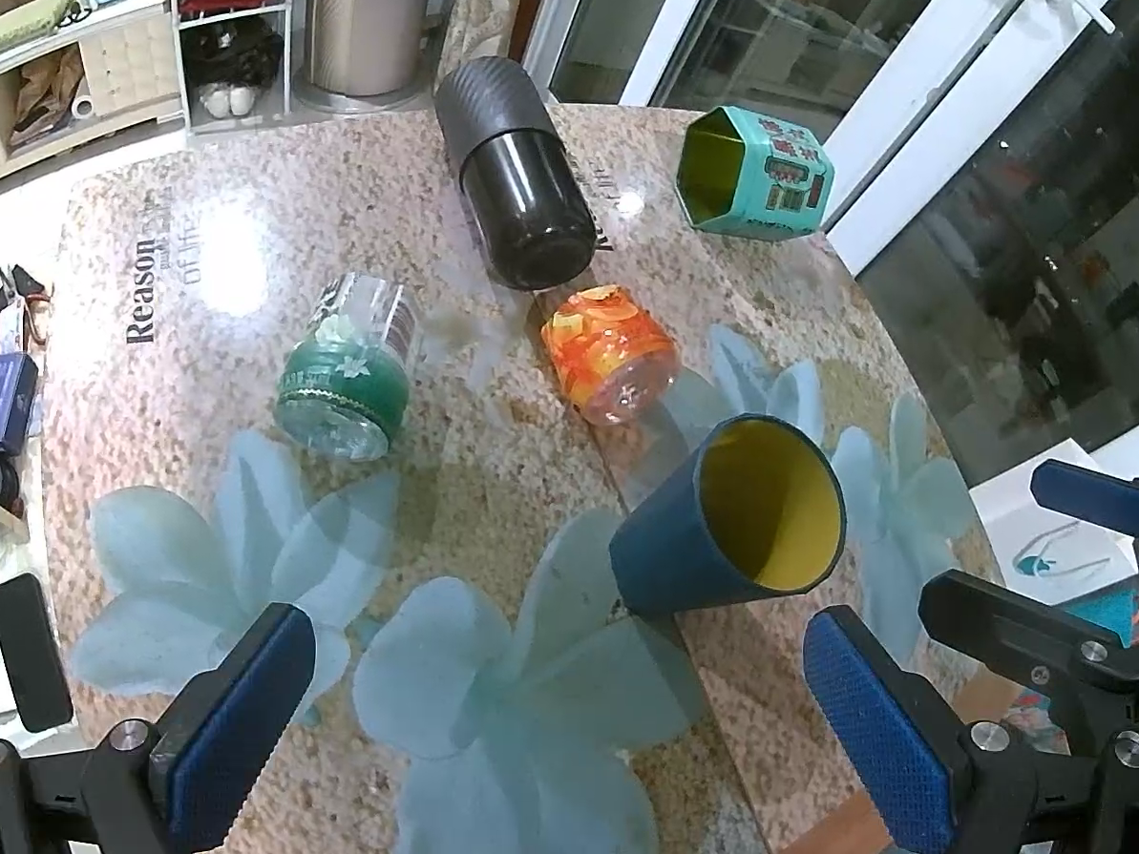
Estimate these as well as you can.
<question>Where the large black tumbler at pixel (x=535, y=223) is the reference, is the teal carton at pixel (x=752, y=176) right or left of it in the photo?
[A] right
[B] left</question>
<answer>[A]</answer>
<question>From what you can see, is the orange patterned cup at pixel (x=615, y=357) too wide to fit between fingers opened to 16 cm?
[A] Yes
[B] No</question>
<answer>[B]</answer>
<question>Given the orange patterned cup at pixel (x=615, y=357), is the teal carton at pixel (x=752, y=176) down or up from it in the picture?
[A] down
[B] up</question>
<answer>[B]</answer>
